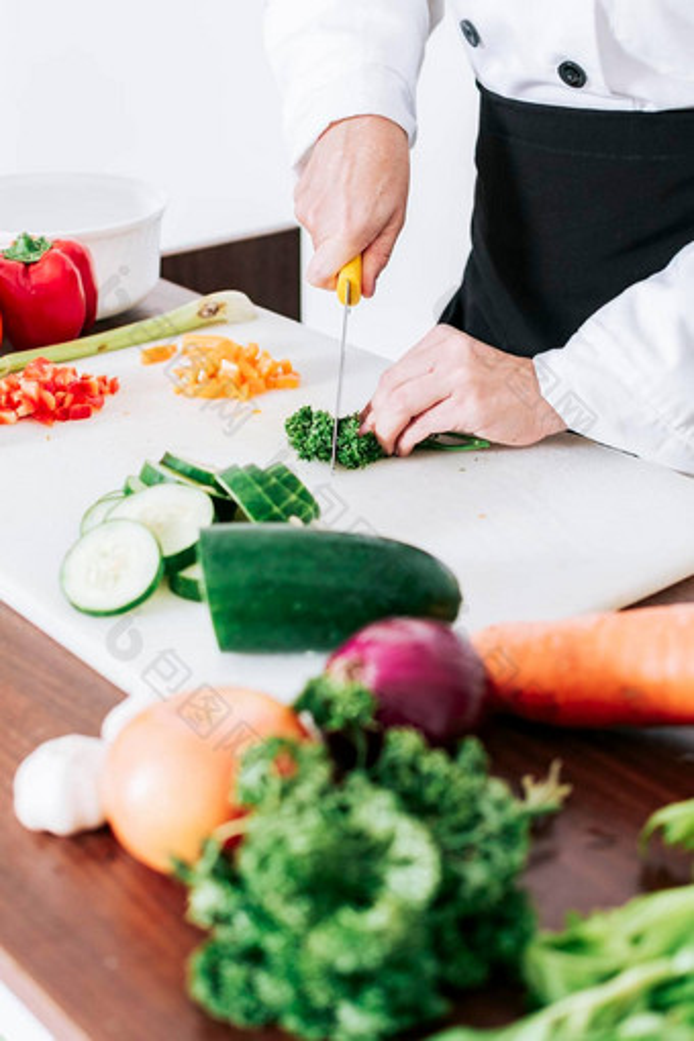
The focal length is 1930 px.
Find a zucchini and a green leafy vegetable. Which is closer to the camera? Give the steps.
Zucchini: pixel (313, 584), depth ≈ 85.3 cm
Green leafy vegetable: pixel (354, 443), depth ≈ 106.4 cm
Depths: 85.3 < 106.4
Answer: zucchini
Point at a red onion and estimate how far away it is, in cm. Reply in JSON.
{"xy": [415, 676], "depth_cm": 76.3}
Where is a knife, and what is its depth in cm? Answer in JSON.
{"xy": [348, 303], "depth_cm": 110.2}
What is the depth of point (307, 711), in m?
0.755
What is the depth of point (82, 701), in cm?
86.4
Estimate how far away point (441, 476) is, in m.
1.067
